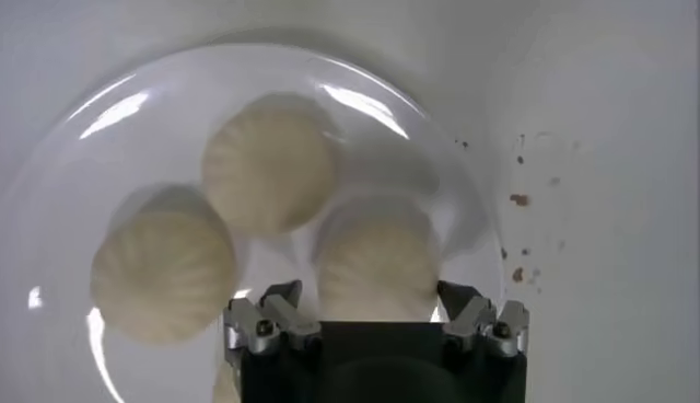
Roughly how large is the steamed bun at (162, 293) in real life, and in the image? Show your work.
Actual size ≈ 7.7 cm
Edge pixels: (162, 212), (162, 343)
Size in the image = 343 − 212 = 131 px
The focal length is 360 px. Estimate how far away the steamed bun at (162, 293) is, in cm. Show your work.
Distance = focal length × actual size / size in the image = 360 × 7.7 / 131 = 21.2 cm
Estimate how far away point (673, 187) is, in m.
0.269
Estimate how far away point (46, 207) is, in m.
0.208
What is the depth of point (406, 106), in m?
0.229
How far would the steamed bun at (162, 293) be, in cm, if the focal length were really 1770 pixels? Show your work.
Distance = focal length × actual size / size in the image = 1770 × 7.7 / 131 = 104.0 cm
